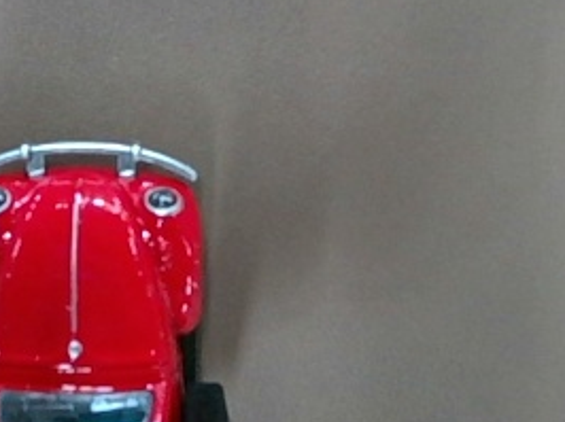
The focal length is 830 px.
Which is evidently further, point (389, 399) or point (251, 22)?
point (389, 399)

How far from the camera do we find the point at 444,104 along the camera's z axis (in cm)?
16.6

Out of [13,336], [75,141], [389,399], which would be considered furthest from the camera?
[389,399]

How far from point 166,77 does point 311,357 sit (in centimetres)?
6.4

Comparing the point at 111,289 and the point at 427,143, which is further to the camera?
the point at 427,143

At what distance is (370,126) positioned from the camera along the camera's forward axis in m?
0.164

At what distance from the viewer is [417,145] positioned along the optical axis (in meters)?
0.167

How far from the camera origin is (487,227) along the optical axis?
17.4cm

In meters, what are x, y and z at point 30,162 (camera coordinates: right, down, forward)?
(-0.046, -0.009, 0.146)

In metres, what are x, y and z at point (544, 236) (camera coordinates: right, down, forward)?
(0.051, 0.004, 0.176)

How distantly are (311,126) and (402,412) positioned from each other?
0.062 metres

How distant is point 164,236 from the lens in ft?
0.472

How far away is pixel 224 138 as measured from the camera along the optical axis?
160mm

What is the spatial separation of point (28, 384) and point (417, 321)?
8.0 cm

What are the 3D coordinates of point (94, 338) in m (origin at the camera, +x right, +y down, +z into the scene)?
(-0.031, 0.021, 0.135)

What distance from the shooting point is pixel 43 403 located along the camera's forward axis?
132 millimetres

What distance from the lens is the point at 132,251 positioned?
0.138 metres

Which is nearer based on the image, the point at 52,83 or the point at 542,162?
the point at 52,83

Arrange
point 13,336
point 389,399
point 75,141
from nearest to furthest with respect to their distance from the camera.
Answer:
point 13,336 → point 75,141 → point 389,399

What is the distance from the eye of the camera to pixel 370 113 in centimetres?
16.4

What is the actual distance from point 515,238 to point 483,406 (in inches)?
1.40

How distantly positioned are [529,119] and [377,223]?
0.117ft

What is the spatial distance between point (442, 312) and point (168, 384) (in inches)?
2.48
